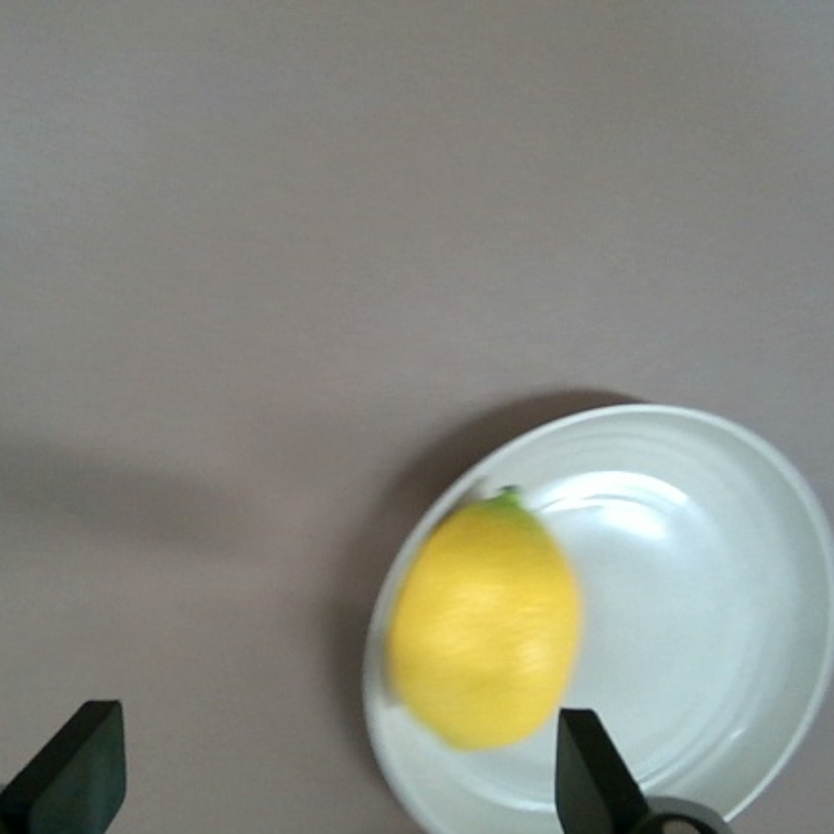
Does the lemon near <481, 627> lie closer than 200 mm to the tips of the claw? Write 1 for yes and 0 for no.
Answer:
1
